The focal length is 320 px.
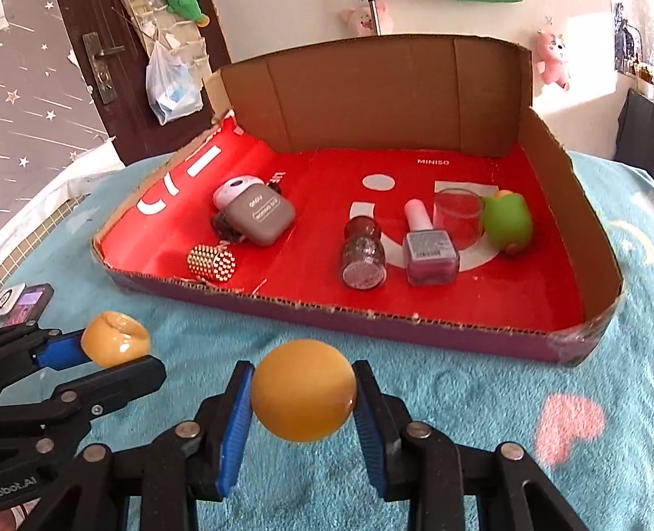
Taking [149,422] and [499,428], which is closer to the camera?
[499,428]

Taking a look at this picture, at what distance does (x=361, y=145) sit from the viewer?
0.37 m

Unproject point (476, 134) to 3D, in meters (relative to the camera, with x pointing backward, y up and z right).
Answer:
(-0.309, 0.147, 0.167)

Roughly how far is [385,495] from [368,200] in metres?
0.26

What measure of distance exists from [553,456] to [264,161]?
1.349 feet

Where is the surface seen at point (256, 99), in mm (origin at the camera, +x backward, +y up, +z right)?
(-363, 213, -85)

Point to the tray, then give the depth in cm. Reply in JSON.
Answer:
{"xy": [405, 334], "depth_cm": 16.3}

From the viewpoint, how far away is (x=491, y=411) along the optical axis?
0.14 meters

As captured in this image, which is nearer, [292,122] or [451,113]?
[451,113]

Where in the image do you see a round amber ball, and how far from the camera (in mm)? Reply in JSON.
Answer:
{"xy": [304, 394], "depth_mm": 99}

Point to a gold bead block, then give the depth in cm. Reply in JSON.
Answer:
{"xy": [213, 263], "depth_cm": 22.5}

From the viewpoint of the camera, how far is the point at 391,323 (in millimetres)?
153

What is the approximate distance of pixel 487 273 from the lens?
20.6cm

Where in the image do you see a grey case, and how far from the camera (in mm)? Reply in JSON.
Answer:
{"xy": [261, 216], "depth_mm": 254}

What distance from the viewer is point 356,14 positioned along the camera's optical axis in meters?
0.97

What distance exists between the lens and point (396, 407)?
0.09 m

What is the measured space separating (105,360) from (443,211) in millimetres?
221

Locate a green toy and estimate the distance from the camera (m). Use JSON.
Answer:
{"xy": [508, 221], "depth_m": 0.199}

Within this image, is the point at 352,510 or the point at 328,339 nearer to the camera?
the point at 352,510

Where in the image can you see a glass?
[458, 216]

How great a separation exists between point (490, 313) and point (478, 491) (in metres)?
0.14

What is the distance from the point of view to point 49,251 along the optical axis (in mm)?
383

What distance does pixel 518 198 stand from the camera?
0.20m
